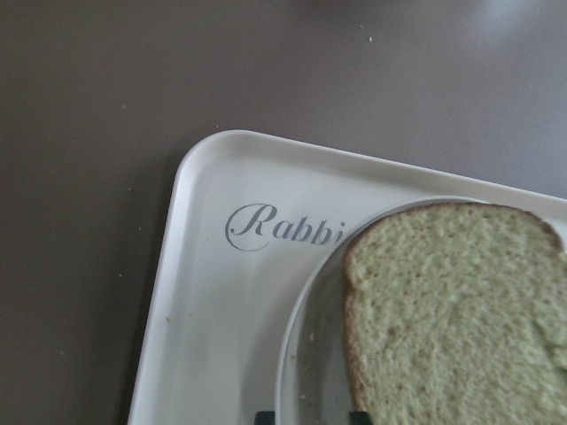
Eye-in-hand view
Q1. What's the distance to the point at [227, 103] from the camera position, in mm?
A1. 239 millimetres.

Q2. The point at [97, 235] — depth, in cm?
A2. 20.4 centimetres.

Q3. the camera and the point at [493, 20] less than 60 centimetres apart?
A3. Yes.

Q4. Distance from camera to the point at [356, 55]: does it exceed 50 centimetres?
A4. No.

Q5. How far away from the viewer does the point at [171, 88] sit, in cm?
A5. 23.3 centimetres.

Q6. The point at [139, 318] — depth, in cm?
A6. 19.9 centimetres.

